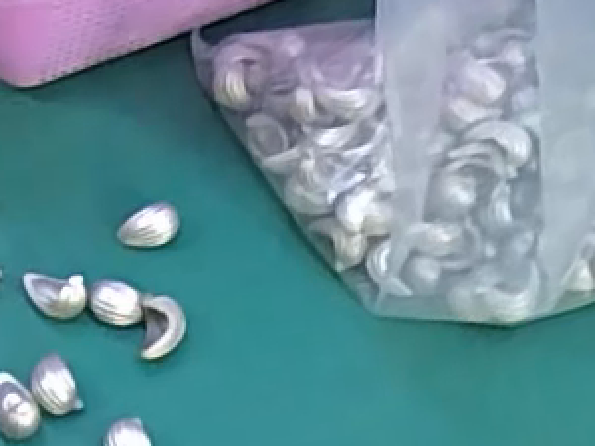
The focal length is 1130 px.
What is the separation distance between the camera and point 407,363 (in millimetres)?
354

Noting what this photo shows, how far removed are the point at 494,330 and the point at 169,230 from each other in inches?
4.10

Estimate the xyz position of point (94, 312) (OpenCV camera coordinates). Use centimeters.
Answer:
(-6.2, 2.7, 33.8)

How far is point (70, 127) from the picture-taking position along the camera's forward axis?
38.2 centimetres

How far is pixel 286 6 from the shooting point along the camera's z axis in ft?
1.45

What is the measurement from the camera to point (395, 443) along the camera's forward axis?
0.34m

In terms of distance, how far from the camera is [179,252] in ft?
1.19

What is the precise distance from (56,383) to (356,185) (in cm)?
11.3

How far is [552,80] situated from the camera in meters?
0.39

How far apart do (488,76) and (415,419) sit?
4.52 inches

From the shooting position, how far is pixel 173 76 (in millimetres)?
405

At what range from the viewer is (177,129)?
39.2cm

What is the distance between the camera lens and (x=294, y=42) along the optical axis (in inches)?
15.87

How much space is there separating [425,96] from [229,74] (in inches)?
2.69

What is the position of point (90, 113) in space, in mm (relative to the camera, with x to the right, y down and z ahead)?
(-72, -38, 387)

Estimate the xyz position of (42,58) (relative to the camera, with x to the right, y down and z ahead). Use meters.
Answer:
(-0.085, -0.055, 0.369)
